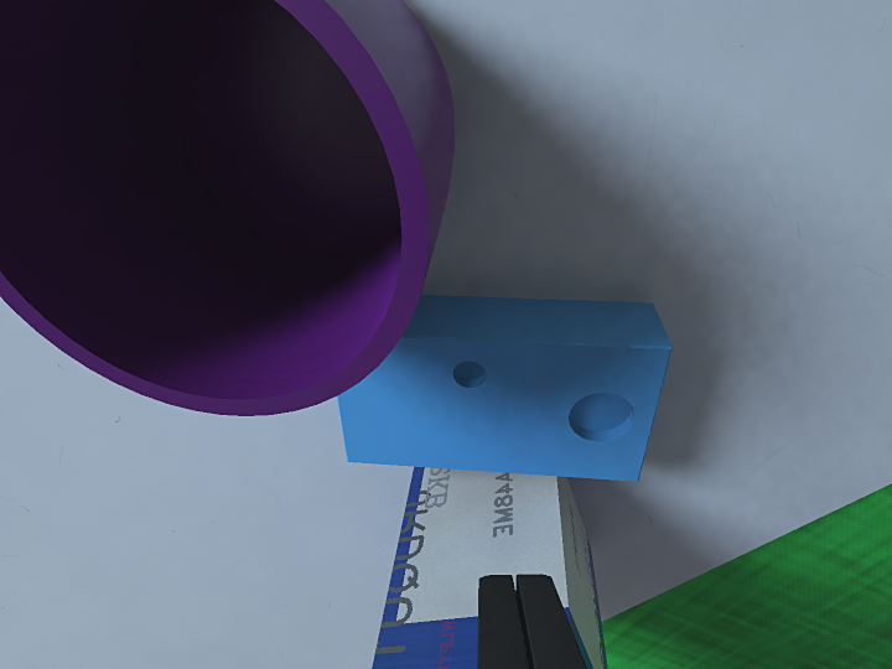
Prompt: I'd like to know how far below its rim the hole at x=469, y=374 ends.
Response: about 4 millimetres

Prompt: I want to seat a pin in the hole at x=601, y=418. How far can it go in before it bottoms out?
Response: about 4 millimetres

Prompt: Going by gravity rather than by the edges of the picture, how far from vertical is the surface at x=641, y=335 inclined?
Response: about 0 degrees

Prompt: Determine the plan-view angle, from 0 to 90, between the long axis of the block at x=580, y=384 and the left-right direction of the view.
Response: about 1 degree

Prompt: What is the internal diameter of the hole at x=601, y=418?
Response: about 17 millimetres

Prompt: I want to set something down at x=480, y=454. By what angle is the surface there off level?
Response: about 0 degrees

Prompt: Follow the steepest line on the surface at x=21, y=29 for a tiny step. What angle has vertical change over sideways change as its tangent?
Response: about 90 degrees

